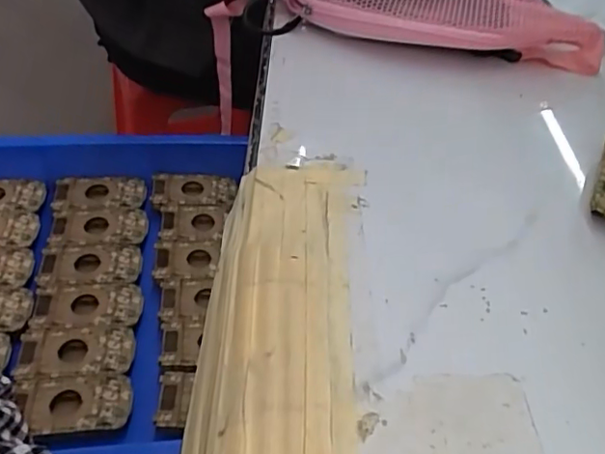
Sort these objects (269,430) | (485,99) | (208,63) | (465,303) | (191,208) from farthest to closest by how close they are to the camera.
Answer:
(208,63) > (191,208) > (485,99) > (465,303) > (269,430)

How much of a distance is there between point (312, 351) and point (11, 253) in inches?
17.09

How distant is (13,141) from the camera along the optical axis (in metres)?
0.657

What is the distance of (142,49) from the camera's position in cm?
84.2

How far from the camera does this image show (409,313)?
12.67 inches

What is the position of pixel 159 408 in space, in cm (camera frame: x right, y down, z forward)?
(-12.0, 15.2, 50.3)

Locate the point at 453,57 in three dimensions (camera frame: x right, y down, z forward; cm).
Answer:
(13.5, -15.0, 50.7)

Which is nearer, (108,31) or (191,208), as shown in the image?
(191,208)

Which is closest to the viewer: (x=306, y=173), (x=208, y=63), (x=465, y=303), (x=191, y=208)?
(x=465, y=303)

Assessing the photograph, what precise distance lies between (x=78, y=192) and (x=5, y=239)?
0.091 m

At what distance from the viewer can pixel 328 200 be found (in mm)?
379

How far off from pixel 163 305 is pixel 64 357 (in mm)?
98

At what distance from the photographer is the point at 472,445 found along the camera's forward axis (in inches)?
10.63

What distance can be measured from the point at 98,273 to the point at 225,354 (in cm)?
34.6

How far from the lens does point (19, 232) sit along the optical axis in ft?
2.073

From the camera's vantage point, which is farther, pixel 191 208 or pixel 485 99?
pixel 191 208

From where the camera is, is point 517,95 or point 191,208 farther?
point 191,208

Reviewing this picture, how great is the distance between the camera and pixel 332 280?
1.099 feet

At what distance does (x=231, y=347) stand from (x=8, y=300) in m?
0.368

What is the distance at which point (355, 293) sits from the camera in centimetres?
33.1

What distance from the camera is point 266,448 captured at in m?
0.258

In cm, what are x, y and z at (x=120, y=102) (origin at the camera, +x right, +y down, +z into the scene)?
(-35.7, -24.3, 114.6)

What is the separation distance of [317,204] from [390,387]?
0.132 m
